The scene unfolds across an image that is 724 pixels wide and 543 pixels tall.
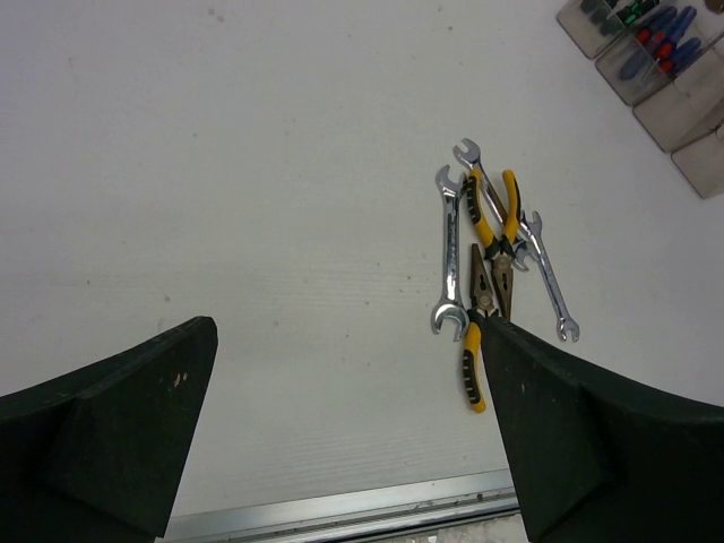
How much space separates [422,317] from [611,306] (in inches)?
9.05

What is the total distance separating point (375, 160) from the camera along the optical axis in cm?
44.7

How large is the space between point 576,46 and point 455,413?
1.601 ft

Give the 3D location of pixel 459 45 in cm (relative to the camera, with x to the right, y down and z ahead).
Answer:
(11.1, -27.0, 51.0)

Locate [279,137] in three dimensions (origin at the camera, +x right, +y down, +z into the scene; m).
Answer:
(-0.081, -0.135, 0.424)

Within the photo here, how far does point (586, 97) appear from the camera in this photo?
548mm

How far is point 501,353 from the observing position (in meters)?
0.128

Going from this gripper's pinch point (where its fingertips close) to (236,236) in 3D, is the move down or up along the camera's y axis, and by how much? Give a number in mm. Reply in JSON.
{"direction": "up", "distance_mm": 53}

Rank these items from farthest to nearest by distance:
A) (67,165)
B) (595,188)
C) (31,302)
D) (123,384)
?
1. (595,188)
2. (67,165)
3. (31,302)
4. (123,384)

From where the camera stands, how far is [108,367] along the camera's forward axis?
98 mm

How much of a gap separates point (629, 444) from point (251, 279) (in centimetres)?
35.2

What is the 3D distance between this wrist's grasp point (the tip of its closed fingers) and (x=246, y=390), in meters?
0.252

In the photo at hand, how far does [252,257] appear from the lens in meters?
0.394

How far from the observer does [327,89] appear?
0.449m

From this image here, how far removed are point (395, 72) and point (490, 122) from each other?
4.74 inches

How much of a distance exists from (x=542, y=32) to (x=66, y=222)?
0.572m

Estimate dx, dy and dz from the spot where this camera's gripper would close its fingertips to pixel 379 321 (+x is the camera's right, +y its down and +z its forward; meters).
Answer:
(0.020, 0.025, 0.264)

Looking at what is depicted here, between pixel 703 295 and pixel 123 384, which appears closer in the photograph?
pixel 123 384

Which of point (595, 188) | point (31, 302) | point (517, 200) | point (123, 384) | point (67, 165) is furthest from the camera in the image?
point (595, 188)

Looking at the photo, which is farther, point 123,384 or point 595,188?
point 595,188

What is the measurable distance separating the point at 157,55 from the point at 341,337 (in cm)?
31.3

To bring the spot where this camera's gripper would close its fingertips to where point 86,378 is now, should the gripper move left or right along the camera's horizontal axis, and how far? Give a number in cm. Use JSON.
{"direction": "left", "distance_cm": 5.2}

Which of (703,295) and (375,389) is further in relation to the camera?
(703,295)

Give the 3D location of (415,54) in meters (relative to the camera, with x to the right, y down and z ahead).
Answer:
(0.057, -0.248, 0.489)

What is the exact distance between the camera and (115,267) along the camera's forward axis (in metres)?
0.361

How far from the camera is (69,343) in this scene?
1.119 ft

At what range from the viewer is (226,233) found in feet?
1.284
